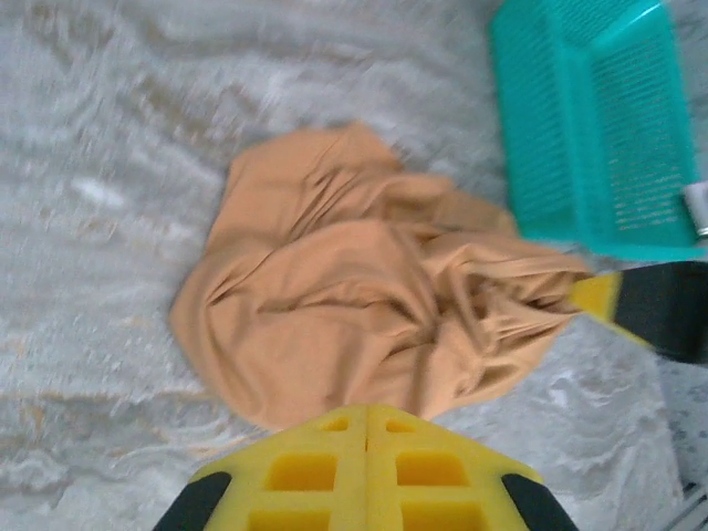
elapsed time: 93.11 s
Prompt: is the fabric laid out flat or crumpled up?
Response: crumpled up

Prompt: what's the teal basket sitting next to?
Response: it's next to the orange-brown cloth.

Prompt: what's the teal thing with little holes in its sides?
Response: it's a plastic basket.

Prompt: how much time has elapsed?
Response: 93.11 s

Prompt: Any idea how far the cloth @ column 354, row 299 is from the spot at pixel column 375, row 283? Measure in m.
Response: 0.020 m

